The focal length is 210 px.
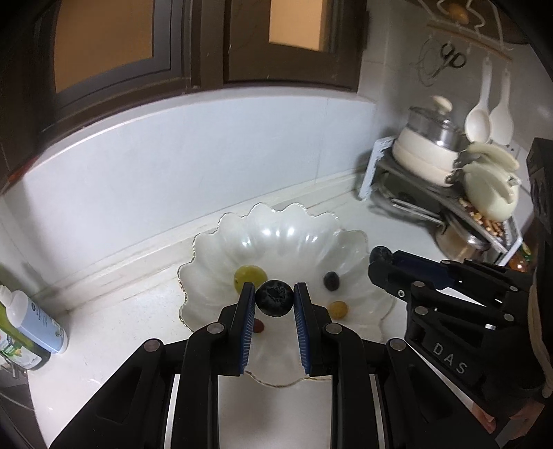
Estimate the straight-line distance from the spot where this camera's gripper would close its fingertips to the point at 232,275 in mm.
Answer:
202

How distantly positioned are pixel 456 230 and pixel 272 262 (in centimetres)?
39.7

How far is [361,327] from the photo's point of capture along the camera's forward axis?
0.798ft

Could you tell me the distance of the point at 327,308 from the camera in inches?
11.44

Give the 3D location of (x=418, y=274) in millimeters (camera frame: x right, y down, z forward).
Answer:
(109, 30, 131)

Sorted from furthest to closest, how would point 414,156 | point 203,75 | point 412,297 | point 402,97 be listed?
1. point 402,97
2. point 414,156
3. point 203,75
4. point 412,297

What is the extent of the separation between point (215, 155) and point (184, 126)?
0.069m

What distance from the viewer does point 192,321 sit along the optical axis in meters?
0.215

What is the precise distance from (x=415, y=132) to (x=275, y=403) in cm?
53.4

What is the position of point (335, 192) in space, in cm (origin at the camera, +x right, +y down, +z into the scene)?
(15.4, -10.4, 50.8)

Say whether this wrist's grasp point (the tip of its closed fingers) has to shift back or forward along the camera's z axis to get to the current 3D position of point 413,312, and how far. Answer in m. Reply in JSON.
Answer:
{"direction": "back", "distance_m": 0.052}

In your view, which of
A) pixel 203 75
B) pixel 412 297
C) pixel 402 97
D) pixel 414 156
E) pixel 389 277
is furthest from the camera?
pixel 402 97

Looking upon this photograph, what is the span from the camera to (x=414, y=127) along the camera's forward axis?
33.6 cm

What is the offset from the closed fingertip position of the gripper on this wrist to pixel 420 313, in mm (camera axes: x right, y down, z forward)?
(67, 1, -54)

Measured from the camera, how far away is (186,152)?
259 millimetres

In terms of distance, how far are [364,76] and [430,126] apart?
0.222 m

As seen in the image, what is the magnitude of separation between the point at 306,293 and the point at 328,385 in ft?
0.671

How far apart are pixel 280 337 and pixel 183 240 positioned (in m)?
0.218

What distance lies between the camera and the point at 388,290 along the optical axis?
0.408 feet

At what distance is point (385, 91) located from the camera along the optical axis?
0.388 m

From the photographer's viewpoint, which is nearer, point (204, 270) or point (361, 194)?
point (204, 270)

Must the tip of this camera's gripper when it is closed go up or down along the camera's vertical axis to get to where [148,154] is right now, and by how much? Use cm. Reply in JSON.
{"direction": "up", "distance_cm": 13.8}

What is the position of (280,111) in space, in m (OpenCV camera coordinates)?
(0.010, -0.196, 0.298)

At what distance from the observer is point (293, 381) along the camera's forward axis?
171 mm

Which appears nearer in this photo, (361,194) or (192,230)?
(192,230)

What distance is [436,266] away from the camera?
118 mm

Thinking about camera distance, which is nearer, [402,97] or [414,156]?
[414,156]
